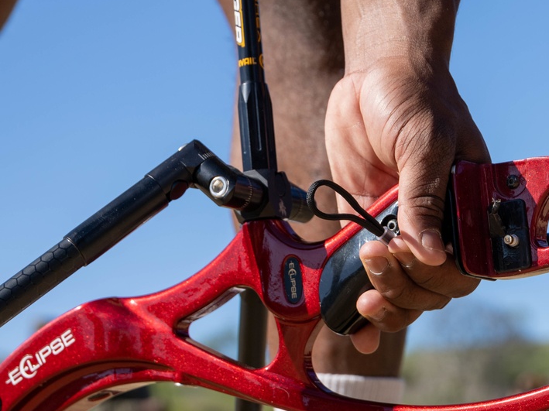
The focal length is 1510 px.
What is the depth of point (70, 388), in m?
1.040
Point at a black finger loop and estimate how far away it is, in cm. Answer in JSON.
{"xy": [353, 204], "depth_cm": 90.1}
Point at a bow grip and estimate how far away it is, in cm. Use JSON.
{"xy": [347, 280], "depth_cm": 93.1}
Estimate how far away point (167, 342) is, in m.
0.996
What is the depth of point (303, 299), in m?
0.960
